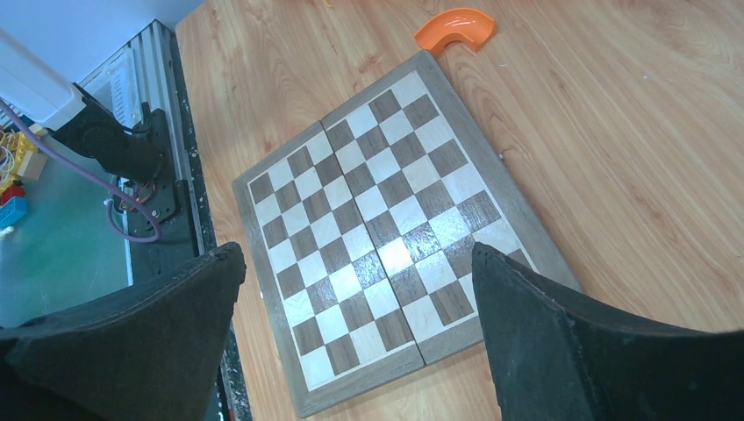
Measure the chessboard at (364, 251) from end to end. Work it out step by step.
Physical size: about 28.4 cm
Endpoints: (267, 311), (503, 167)
Size in pixels = sqrt((503 - 267)^2 + (311 - 167)^2) = 276 px
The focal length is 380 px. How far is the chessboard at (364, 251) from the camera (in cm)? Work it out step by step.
Distance = focal length * physical size / size in pixels = 380 * 28.4 / 276 = 39.1 cm
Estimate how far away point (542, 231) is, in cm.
31.5
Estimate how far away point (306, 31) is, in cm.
52.5
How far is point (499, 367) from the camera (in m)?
0.114
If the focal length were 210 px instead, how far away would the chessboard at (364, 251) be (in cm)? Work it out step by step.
Distance = focal length * physical size / size in pixels = 210 * 28.4 / 276 = 21.6 cm
